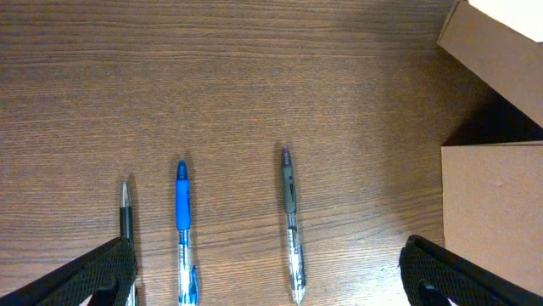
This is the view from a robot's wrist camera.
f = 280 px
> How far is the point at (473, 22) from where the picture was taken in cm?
roughly 21.5cm
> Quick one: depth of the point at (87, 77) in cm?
roughly 22.4cm
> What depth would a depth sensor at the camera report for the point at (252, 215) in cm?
roughly 24.1cm
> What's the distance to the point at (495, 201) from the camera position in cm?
roughly 20.4cm
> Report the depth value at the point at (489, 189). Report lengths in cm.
roughly 20.8cm
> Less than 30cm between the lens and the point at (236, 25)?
yes
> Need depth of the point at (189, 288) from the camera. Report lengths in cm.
roughly 23.0cm
